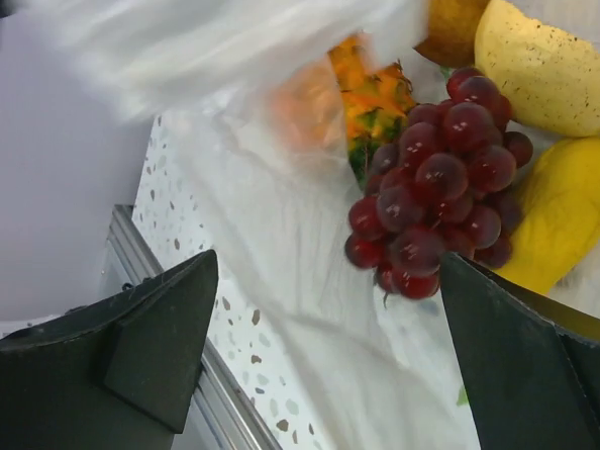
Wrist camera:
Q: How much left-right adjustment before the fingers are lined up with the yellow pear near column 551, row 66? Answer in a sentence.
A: The left-right offset of the yellow pear near column 551, row 66 with respect to the end effector is 103 millimeters to the right.
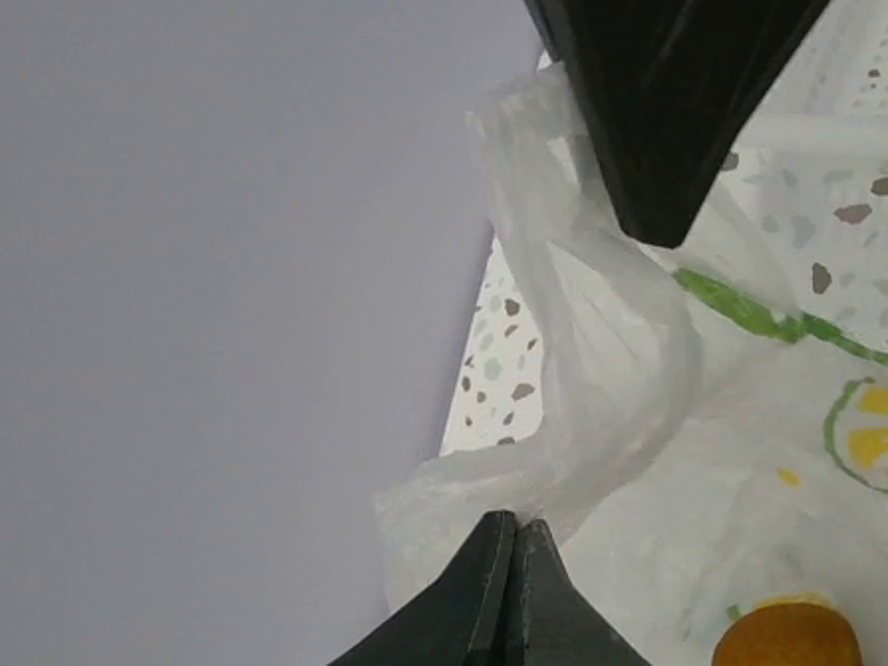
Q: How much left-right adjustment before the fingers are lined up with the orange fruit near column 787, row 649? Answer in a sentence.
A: The left-right offset of the orange fruit near column 787, row 649 with respect to the end effector is 109 millimeters to the right.
